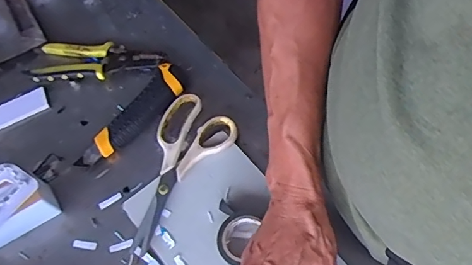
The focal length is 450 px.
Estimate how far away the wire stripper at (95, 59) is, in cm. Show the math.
Edges: (26, 70), (156, 66)
True size across the view ≈ 16.5 cm
Apparent size = √((156 − 26)² + (70 − 66)²) = 130 px
Distance = focal length × true size / apparent size = 450 × 16.5 / 130 = 57.1 cm
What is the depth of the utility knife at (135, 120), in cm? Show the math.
Edges: (171, 65), (75, 165)
True size across the view ≈ 16.5 cm
Apparent size = √((171 − 75)² + (165 − 65)²) = 139 px
Distance = focal length × true size / apparent size = 450 × 16.5 / 139 = 53.4 cm
